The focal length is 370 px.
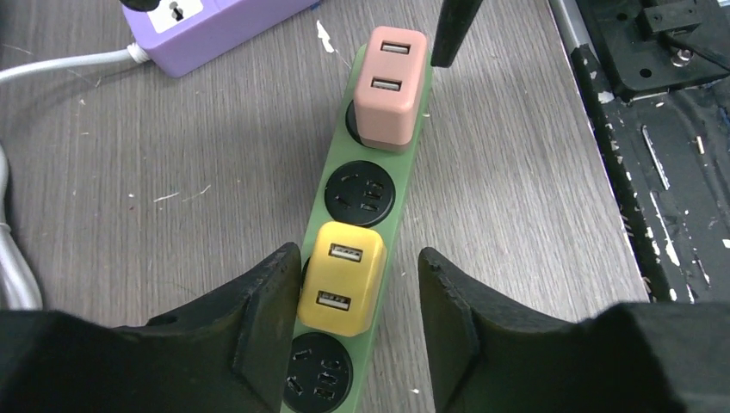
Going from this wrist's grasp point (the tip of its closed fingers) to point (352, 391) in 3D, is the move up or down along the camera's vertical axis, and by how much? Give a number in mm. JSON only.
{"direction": "down", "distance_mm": 67}

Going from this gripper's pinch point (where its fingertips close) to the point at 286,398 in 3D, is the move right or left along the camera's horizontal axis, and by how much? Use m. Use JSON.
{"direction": "left", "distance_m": 0.034}

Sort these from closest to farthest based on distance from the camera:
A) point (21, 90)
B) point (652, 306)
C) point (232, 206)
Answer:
point (652, 306) → point (232, 206) → point (21, 90)

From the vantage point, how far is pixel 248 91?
0.820 ft

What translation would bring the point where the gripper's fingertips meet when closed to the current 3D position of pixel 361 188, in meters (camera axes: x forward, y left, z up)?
(0.042, -0.001, 0.028)

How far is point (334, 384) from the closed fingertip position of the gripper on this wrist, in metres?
0.066

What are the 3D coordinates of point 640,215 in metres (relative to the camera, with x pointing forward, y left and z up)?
(0.203, -0.153, -0.004)

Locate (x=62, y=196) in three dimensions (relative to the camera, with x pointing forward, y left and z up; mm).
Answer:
(244, 201, 8)

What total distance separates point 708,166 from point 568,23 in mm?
118

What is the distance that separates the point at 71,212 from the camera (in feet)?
0.789

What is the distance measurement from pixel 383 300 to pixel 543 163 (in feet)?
0.402

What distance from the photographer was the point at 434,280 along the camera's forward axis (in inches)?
4.61

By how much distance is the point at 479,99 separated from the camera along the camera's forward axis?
0.231 m

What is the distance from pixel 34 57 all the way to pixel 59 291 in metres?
0.183

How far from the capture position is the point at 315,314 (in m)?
0.134

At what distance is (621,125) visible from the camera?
217 mm

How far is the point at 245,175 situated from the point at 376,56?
11.9cm

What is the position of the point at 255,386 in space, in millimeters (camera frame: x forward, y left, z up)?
(89, 26, -43)

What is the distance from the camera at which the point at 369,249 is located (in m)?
0.138

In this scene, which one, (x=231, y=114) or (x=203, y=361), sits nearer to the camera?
(x=203, y=361)

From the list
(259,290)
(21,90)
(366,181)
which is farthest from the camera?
(21,90)

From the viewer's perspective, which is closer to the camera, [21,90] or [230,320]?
[230,320]

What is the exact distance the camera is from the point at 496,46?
0.239 meters

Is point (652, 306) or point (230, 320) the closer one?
point (652, 306)

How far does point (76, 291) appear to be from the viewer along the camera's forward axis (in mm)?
226

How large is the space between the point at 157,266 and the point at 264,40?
0.167 metres

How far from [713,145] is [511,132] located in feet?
0.358
